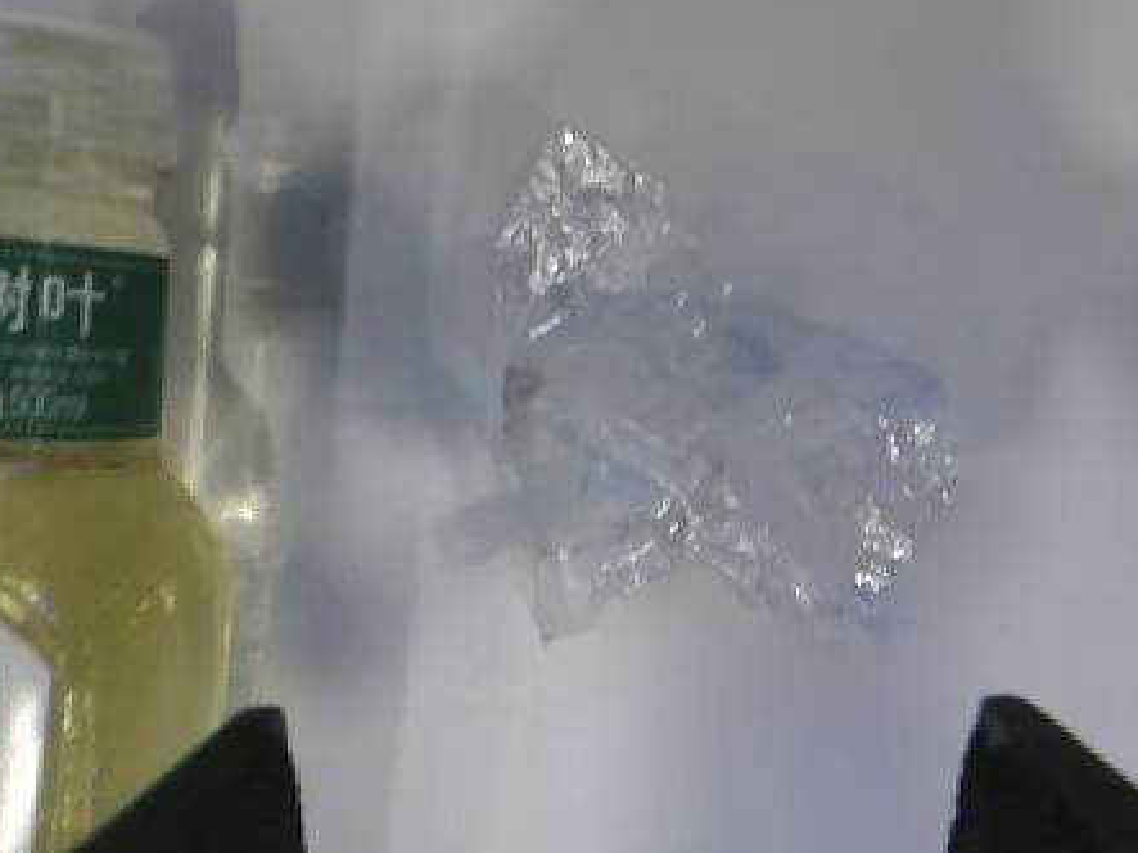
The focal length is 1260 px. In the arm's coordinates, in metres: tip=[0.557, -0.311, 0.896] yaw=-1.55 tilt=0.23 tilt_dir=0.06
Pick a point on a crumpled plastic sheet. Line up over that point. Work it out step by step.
Crumpled plastic sheet: pixel (707, 445)
Going straight down, the gripper lands at: (618, 529)
Gap right in the picture ~ 0.015 m
Gap up in the picture ~ 0.012 m
Picture right, in the arm's axes = (cos(yaw), sin(yaw)) = (cos(-1.55), sin(-1.55)) = (0.021, -1.000)
Picture up, in the arm's axes = (-sin(yaw), cos(yaw)) = (1.000, 0.021)
Move = gap right * picture right + gap up * picture up = 0.015 * (0.021, -1.000) + 0.012 * (1.000, 0.021) = (0.012, -0.015) m
New position = tip + move = (0.557, -0.311) + (0.012, -0.015) = (0.569, -0.326) m
Length of the move = sqrt(0.012**2 + (-0.015)**2) = 0.019 m
Lined up to begin with (within 0.02 m)? 0.019 < 0.02, so yes
